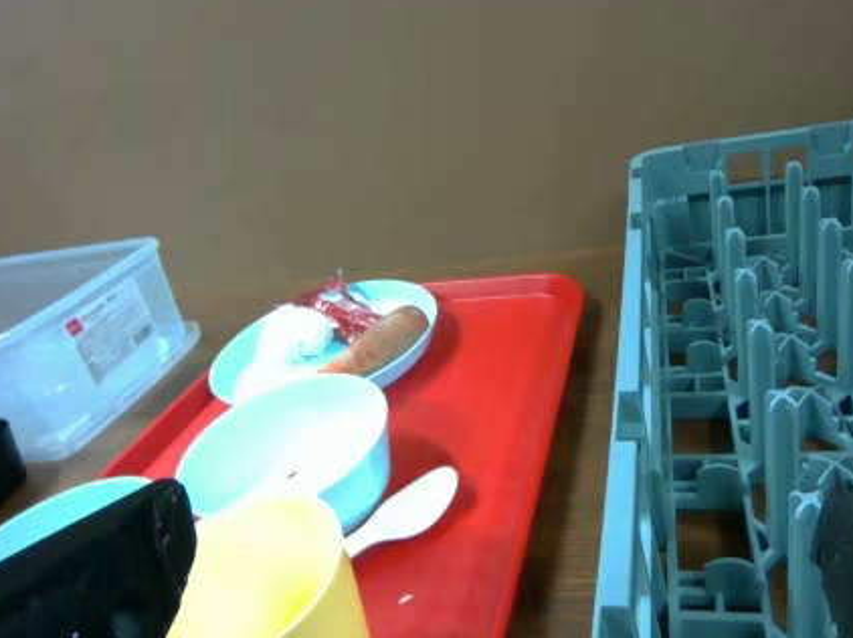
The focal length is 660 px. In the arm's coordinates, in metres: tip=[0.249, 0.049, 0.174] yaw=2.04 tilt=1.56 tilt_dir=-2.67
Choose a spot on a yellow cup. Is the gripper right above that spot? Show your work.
Yellow cup: pixel (271, 578)
Spot straight below the gripper: below the picture
Offset right in the picture ≈ -0.131 m
Offset up in the picture ≈ 0.125 m
Picture right, in the arm's axes = (cos(yaw), sin(yaw)) = (cos(2.04), sin(2.04)) = (-0.452, 0.892)
Picture up, in the arm's axes = (-sin(yaw), cos(yaw)) = (-0.892, -0.452)
Move = offset right · picture right + offset up · picture up = -0.131 · (-0.452, 0.892) + 0.125 · (-0.892, -0.452) = (-0.052, -0.173) m
Target = tip + move = (0.249, 0.049) + (-0.052, -0.173) = (0.197, -0.124) m
Length of the move = √((-0.052)² + (-0.173)²) = 0.181 m
Lined up (within 0.02 m)? 0.181 ≥ 0.02, so no
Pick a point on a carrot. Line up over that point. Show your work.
Carrot: pixel (397, 332)
Spot straight below the gripper: below the picture
Offset right in the picture ≈ -0.114 m
Offset up in the picture ≈ 0.352 m
Picture right, in the arm's axes = (cos(yaw), sin(yaw)) = (cos(2.04), sin(2.04)) = (-0.452, 0.892)
Picture up, in the arm's axes = (-sin(yaw), cos(yaw)) = (-0.892, -0.452)
Move = offset right · picture right + offset up · picture up = -0.114 · (-0.452, 0.892) + 0.352 · (-0.892, -0.452) = (-0.262, -0.261) m
Target = tip + move = (0.249, 0.049) + (-0.262, -0.261) = (-0.013, -0.212) m
Length of the move = √((-0.262)² + (-0.261)²) = 0.370 m
Lined up to begin with (within 0.02 m)? 0.370 ≥ 0.02, so no
